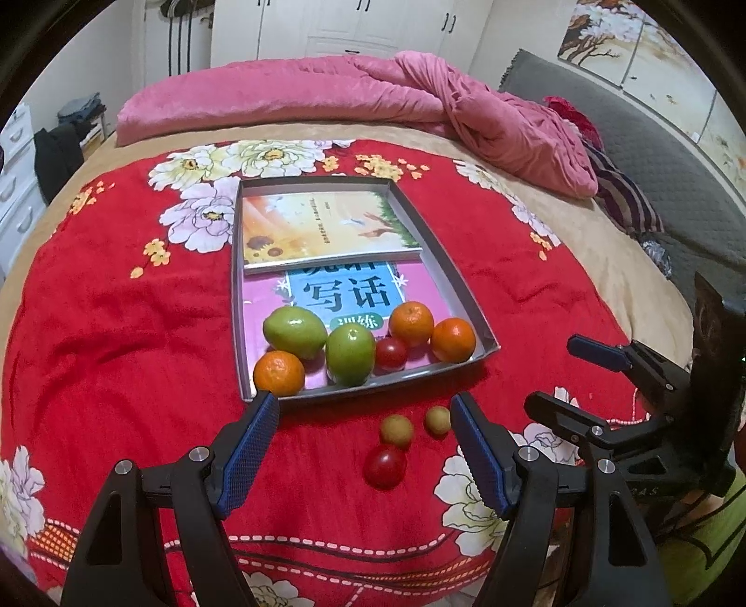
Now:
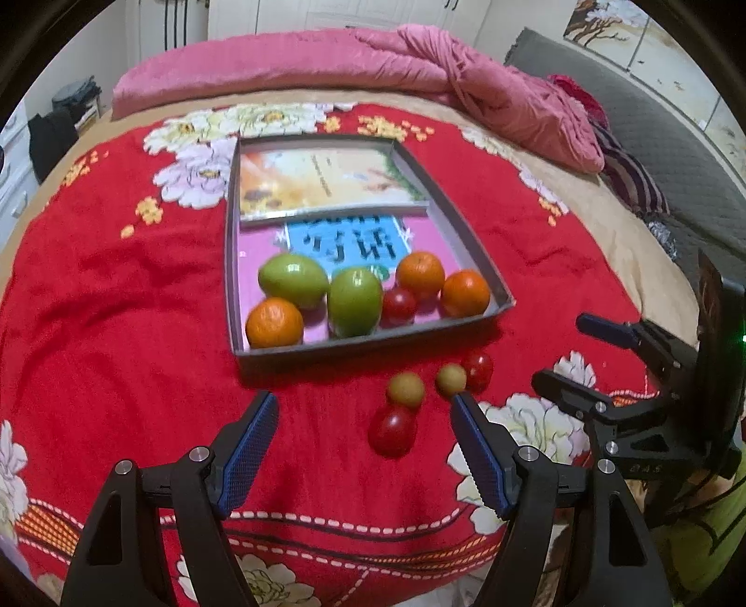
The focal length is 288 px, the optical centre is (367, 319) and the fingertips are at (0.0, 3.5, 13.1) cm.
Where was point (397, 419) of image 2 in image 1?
[389, 457]
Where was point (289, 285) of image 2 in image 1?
[291, 338]
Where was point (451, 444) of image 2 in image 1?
[437, 477]
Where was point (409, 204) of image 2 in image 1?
[403, 250]
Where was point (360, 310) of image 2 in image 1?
[355, 362]
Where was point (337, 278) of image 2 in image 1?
[334, 333]
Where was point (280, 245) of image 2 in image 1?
[282, 293]
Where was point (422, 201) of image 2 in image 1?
[416, 246]
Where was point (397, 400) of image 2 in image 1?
[389, 440]
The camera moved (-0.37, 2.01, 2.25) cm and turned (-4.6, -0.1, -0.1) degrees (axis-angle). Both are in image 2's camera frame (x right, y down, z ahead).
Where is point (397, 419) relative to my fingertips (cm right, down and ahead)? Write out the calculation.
In image 1: (389, 457)
Lens distortion: too large to triangulate
Depth ~ 17.7 cm
Right of the camera ~ 2.0 cm
Down from the camera ~ 6.4 cm
From the fingertips = (right, down, depth) - fingertips = (2.0, 6.4, 17.7) - (0.0, 3.5, 13.1) = (2.0, 2.9, 4.6) cm
If I closed now, would that point be between the fingertips? no
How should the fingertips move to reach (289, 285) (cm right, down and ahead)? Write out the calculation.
In image 1: (291, 338)
Lens distortion: small
Without the rotation = (291, 338) rotated by (4.6, 0.1, 0.1) degrees = (292, 315)
Disparity in y = 315 - 285 = 30 px
Pixels from centre = 315 - 319 = -4 px
Depth = (focal length * move down - pixels from centre * move ahead) / disparity = (288 * 2.01 - (-4) * 2.25) / 30 = (578.88 - (-9)) / 30 = 587.88 / 30 = 19.6 cm
Right of the camera = (x - centre x) * depth / focal length = (289 - 367) * 19.6 / 288 = -5.3 cm
Down from the camera = (y - centre y) * depth / focal length = (285 - 319) * 19.6 / 288 = -2.3 cm
From the fingertips = (right, down, depth) - fingertips = (-5.3, -2.3, 19.6) - (0.0, 3.5, 13.1) = (-5.3, -5.8, 6.5) cm
If I closed now, would that point be between the fingertips? no
